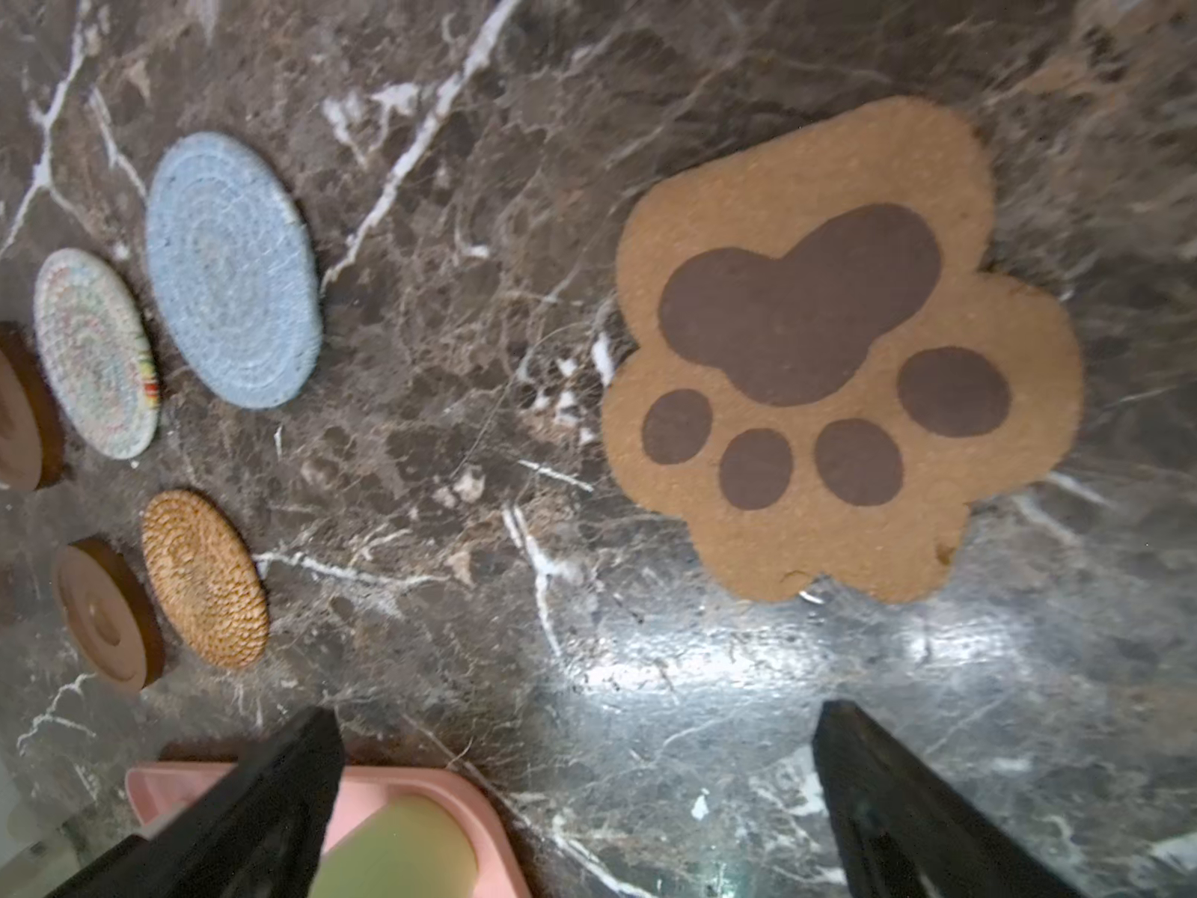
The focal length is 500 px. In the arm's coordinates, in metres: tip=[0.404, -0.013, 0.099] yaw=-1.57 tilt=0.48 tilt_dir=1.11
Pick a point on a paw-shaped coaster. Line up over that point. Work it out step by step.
Paw-shaped coaster: at (850, 385)
Going straight down, the gripper lands at: (681, 540)
Gap right in the picture ≈ 0.044 m
Gap up in the picture ≈ 0.053 m
Picture right, in the arm's axes = (cos(yaw), sin(yaw)) = (cos(-1.57), sin(-1.57)) = (0.001, -1.000)
Picture up, in the arm's axes = (-sin(yaw), cos(yaw)) = (1.000, 0.001)
Move = gap right × picture right + gap up × picture up = 0.044 × (0.001, -1.000) + 0.053 × (1.000, 0.001) = (0.053, -0.044) m
Target = tip + move = (0.404, -0.013) + (0.053, -0.044) = (0.457, -0.057) m
Distance to move = √(0.053² + (-0.044)²) = 0.069 m
Lined up before moving (within 0.02 m)? 0.069 ≥ 0.02, so no
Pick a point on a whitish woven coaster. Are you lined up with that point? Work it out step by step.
Whitish woven coaster: at (227, 238)
Going straight down, the gripper lands at: (681, 540)
Gap right in the picture ≈ -0.195 m
Gap up in the picture ≈ 0.098 m
Picture right, in the arm's axes = (cos(yaw), sin(yaw)) = (cos(-1.57), sin(-1.57)) = (0.001, -1.000)
Picture up, in the arm's axes = (-sin(yaw), cos(yaw)) = (1.000, 0.001)
Move = gap right × picture right + gap up × picture up = -0.195 × (0.001, -1.000) + 0.098 × (1.000, 0.001) = (0.098, 0.195) m
Target = tip + move = (0.404, -0.013) + (0.098, 0.195) = (0.502, 0.182) m
Distance to move = √(0.098² + 0.195²) = 0.218 m
Lined up (within 0.02 m)? 0.218 ≥ 0.02, so no
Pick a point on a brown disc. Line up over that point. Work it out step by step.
Brown disc: at (102, 600)
Going straight down, the gripper lands at: (681, 540)
Gap right in the picture ≈ -0.393 m
Gap up in the picture ≈ -0.111 m
Picture right, in the arm's axes = (cos(yaw), sin(yaw)) = (cos(-1.57), sin(-1.57)) = (0.001, -1.000)
Picture up, in the arm's axes = (-sin(yaw), cos(yaw)) = (1.000, 0.001)
Move = gap right × picture right + gap up × picture up = -0.393 × (0.001, -1.000) + (-0.111) × (1.000, 0.001) = (-0.111, 0.393) m
Target = tip + move = (0.404, -0.013) + (-0.111, 0.393) = (0.293, 0.380) m
Distance to move = √((-0.111)² + 0.393²) = 0.408 m
Lined up before moving (within 0.02 m)? 0.408 ≥ 0.02, so no
